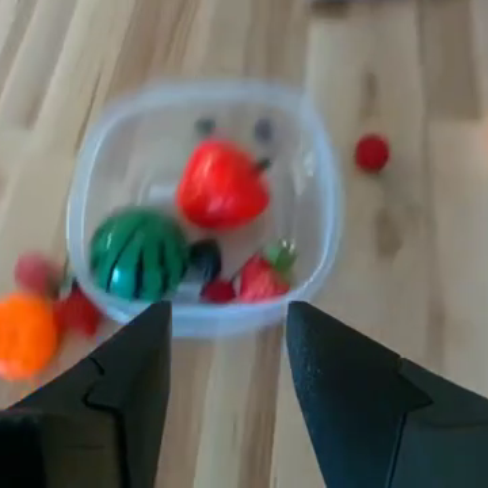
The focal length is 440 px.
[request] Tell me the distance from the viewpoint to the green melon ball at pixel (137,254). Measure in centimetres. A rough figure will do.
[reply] approximately 25 cm
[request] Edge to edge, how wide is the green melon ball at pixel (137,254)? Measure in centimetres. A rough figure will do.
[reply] approximately 6 cm
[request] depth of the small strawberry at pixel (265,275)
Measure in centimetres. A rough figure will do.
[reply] approximately 27 cm
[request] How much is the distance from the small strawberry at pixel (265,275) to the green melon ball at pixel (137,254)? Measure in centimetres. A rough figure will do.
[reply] approximately 8 cm
